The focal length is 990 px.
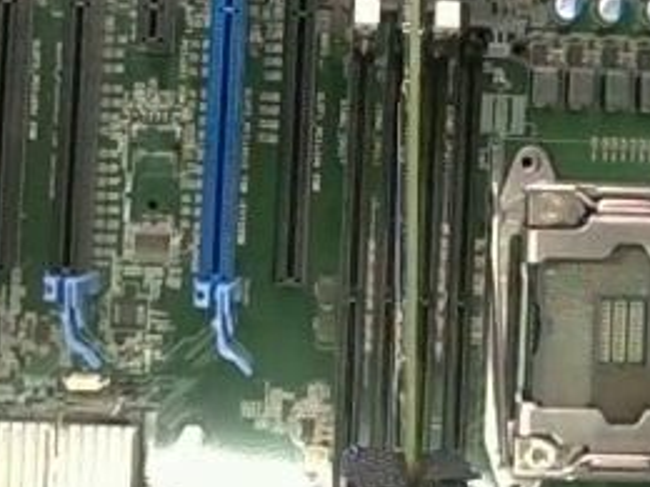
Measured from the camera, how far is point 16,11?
0.886 feet

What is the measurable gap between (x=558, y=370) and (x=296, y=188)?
91mm

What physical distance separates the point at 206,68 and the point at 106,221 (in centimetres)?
5.2

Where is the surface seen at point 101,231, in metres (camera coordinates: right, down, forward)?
(-0.063, -0.004, 0.284)

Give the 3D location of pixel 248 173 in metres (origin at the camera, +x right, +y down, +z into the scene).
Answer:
(-0.022, -0.020, 0.282)

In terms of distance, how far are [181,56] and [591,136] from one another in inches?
4.73

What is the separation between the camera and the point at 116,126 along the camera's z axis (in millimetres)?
281

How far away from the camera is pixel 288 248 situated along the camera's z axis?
283 millimetres

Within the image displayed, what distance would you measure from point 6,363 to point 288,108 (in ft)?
0.353

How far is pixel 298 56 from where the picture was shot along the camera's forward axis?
27.6cm

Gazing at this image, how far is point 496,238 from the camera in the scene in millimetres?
273

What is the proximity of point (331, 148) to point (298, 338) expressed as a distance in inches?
2.16

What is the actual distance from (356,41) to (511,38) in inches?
1.79

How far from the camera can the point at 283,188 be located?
28.1 centimetres

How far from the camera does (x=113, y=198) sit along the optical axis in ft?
0.929

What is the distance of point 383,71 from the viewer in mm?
277

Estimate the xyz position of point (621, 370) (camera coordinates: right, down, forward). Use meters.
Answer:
(0.085, 0.036, 0.285)

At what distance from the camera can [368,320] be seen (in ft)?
0.936
